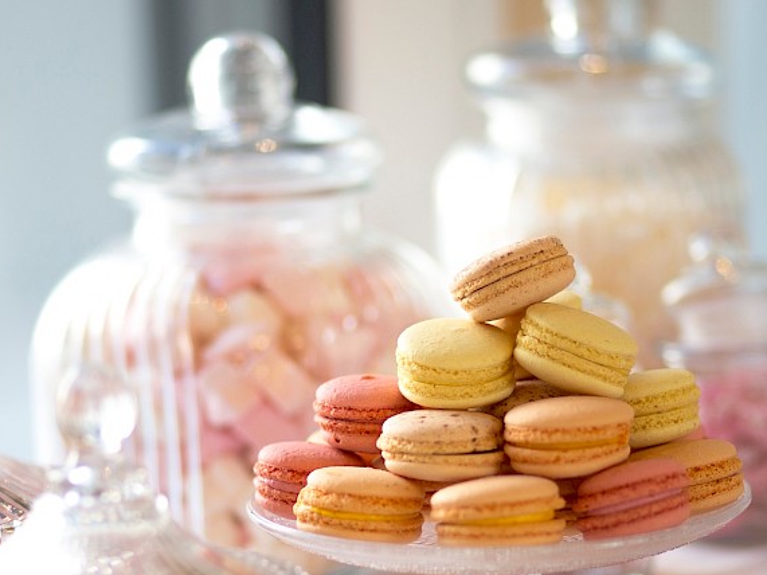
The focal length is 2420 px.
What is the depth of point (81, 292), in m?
1.07
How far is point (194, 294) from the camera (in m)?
1.03
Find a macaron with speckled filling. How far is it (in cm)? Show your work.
Position in the image: (567, 435)
Edges: (503, 444), (629, 427)
Span in pixels = sqrt((629 - 503)^2 + (444 - 427)^2) = 127 px
Actual span ≈ 4.3 cm
Distance = focal length * actual span / span in pixels = 2420 * 4.3 / 127 = 81.9 cm
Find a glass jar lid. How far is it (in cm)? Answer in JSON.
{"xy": [117, 558], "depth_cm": 76.0}
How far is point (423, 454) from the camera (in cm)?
83.0
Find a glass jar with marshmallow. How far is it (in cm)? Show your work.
Position in the image: (234, 282)
Edges: (173, 516), (278, 45)
Span in pixels = sqrt((278 - 173)^2 + (516 - 45)^2) = 483 px
Actual span ≈ 20.9 cm
Distance = focal length * actual span / span in pixels = 2420 * 20.9 / 483 = 104.7 cm
